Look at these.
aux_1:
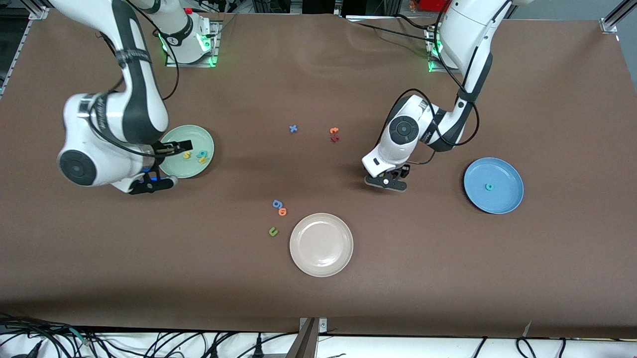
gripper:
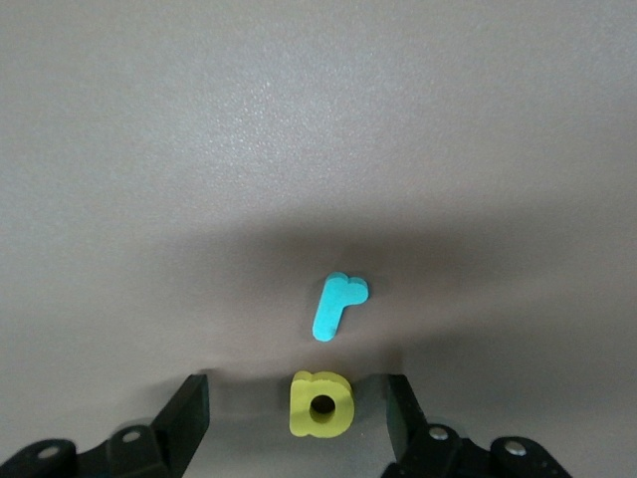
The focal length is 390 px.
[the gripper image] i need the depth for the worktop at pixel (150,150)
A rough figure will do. 143 mm
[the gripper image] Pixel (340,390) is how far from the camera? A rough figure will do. 149 mm
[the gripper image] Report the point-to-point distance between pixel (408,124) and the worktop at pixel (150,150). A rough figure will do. 96 mm
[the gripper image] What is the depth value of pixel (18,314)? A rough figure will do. 153 mm
